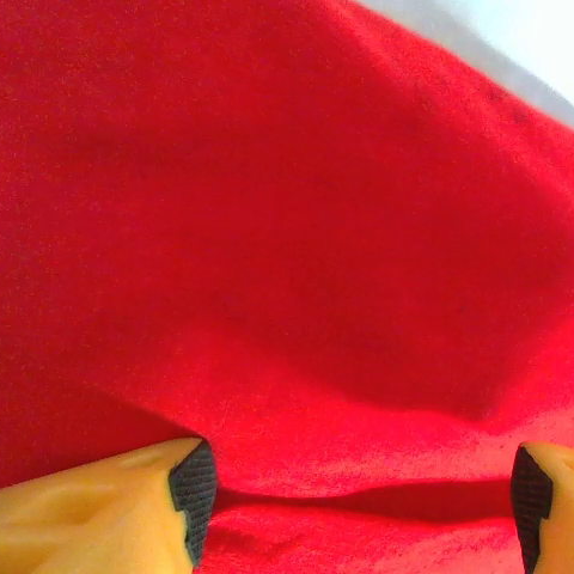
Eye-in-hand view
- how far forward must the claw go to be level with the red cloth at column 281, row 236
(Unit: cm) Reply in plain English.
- The axial distance from the jaws to the red cloth is 1.7 centimetres.
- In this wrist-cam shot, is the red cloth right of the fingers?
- no
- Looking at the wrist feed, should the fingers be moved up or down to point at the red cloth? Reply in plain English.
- The gripper, to aim squarely at the red cloth, must move in the image up.
